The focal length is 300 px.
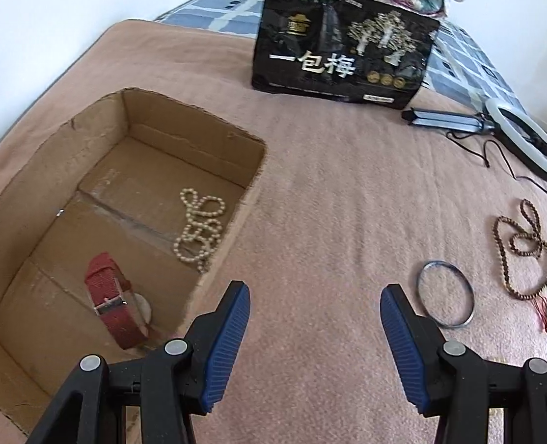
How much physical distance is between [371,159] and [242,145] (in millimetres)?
166

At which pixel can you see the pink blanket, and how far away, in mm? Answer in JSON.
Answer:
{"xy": [337, 207], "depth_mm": 281}

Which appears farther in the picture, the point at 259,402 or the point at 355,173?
the point at 355,173

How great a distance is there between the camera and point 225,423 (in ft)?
0.557

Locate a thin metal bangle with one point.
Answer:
(446, 294)

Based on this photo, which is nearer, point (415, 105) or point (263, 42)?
point (263, 42)

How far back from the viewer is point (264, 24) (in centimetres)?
29.9

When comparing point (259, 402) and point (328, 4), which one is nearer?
point (259, 402)

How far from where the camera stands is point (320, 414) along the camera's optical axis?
0.179 meters

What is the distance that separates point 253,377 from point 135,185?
0.186 meters

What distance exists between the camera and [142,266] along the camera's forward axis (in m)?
0.215

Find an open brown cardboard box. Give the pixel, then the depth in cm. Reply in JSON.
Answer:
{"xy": [81, 217], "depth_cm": 22.7}

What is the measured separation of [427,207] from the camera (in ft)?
0.987

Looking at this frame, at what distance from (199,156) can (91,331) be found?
0.574ft

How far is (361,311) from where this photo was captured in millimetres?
226

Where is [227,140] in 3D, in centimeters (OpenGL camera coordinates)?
(-3.8, 6.6, -23.9)

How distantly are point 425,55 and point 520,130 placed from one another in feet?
1.342

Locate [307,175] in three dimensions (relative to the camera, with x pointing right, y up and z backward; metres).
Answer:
(0.034, 0.046, -0.298)

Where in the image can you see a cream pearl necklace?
[200, 228]

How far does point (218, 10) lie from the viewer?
0.577 metres

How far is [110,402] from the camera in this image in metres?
0.064
